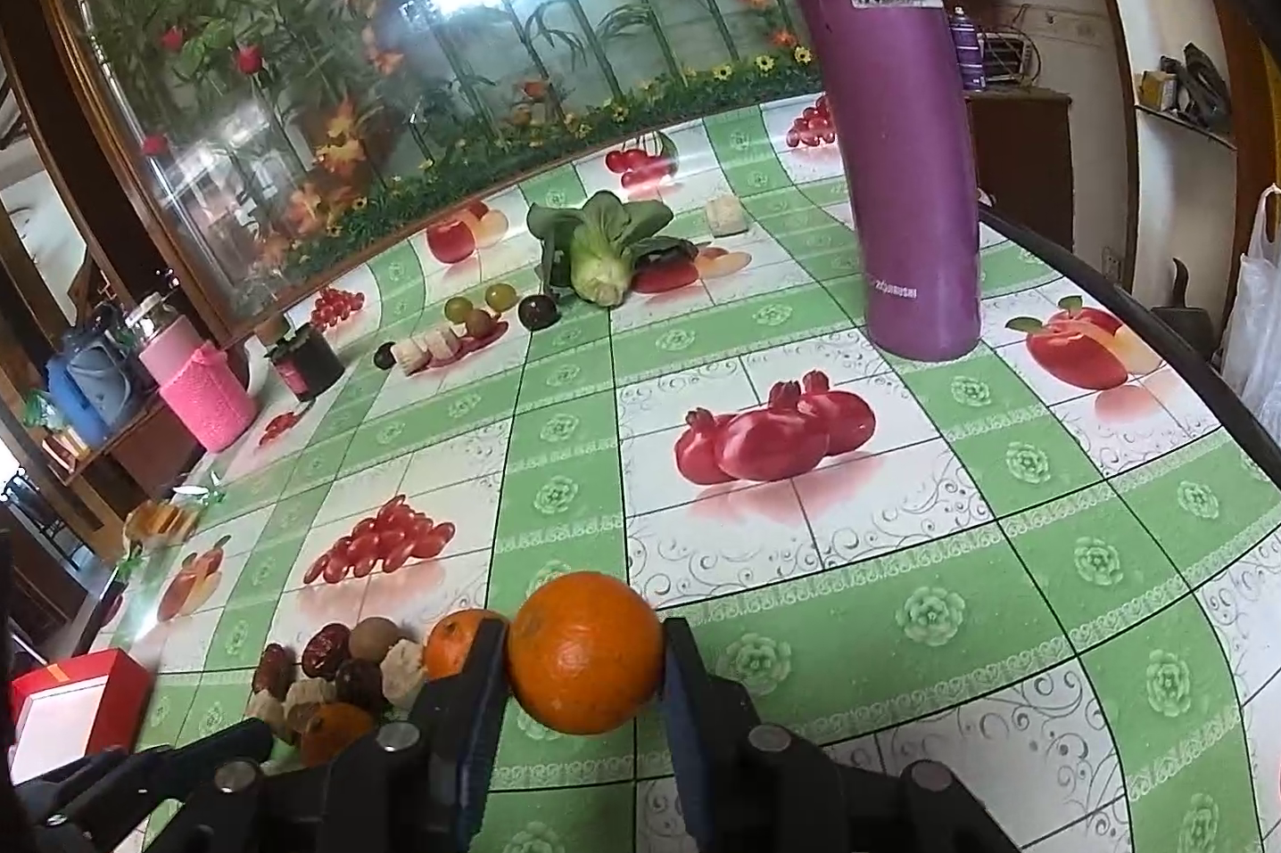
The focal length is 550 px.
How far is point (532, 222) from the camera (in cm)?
37.7
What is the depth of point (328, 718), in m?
0.164
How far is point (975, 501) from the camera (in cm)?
15.8
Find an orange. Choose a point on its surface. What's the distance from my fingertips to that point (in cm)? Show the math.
Where the fingertips would meet: at (583, 650), depth: about 12.9 cm
Orange: at (582, 644), depth: about 10.1 cm
Ahead = object depth - fingertip depth = 10.1 - 12.9 = -2.8 cm
Right of the fingertips: about 0.0 cm
Down from the fingertips: about -0.9 cm
Straight-line distance = sqrt(ahead^2 + right^2 + down^2) = sqrt((-2.8)^2 + 0.0^2 + (-0.9)^2) = 2.9 cm
